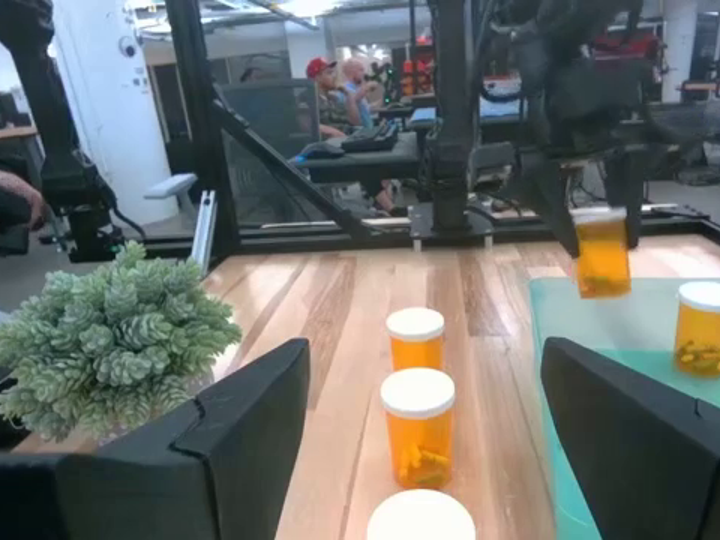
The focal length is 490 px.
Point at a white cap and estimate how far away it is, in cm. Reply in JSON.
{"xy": [420, 515], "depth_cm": 21.3}
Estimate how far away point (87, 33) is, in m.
3.155
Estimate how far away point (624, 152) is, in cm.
37.5
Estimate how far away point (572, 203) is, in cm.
39.7
